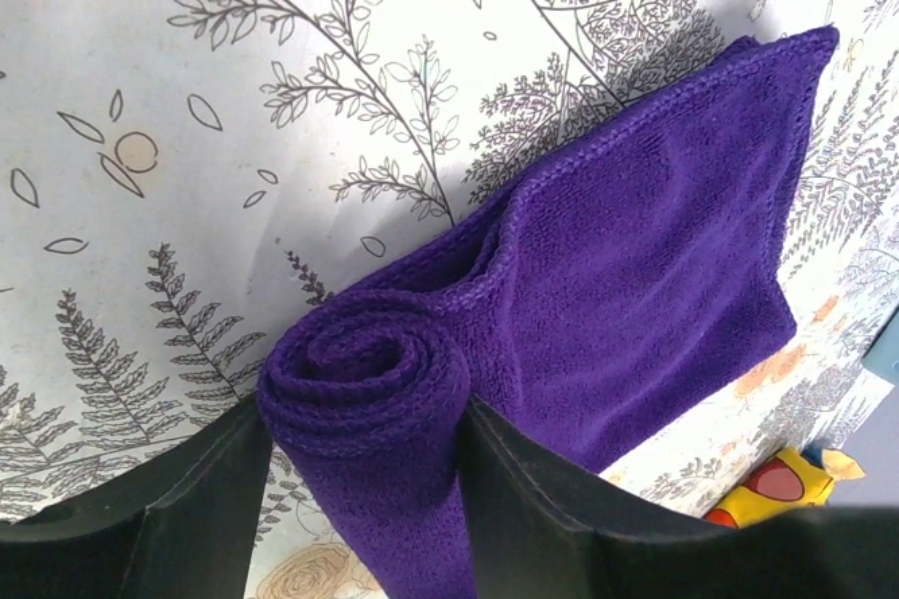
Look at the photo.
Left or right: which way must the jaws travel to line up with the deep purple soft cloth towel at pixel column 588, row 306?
right
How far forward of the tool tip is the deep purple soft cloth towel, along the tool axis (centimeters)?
4.2 centimetres
